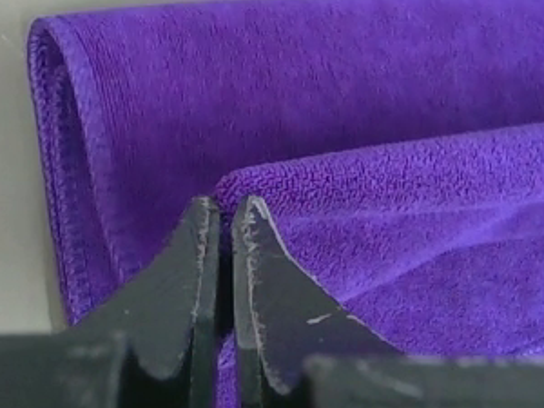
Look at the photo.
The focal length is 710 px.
### What's the z-distance of the towel seen at 394,106 from the camera? Give it in centimeters. A rough figure will do. Spell it out.
twenty-four centimetres

### Quick sanity check: the point at 131,185 more than 40 centimetres out from the camera? Return a boolean.
false

### Check which of the point at 370,345 and the point at 352,9 is farther from the camera.
the point at 352,9

### What's the distance to the point at 419,6 from the camera position? Give it in centimeters. A rough figure will do. Spell it out.
twenty-six centimetres

### Tell me how far into the scene the point at 71,370 sits, measured from the camera. Give it in centimeters. A rough figure will do. Spell it out.
three centimetres

### The point at 71,370 from the towel seen at 394,106, distance? Give it in centimeters. A rough figure will do. Spell it out.
twenty-one centimetres

